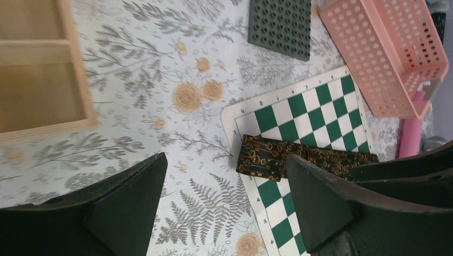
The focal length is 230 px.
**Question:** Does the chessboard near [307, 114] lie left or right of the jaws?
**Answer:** Right

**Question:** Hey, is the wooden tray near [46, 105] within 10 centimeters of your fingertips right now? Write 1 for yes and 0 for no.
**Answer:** 0

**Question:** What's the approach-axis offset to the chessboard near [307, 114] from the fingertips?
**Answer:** Around 0.208 meters

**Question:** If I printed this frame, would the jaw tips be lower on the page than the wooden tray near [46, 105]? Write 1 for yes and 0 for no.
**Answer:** 1

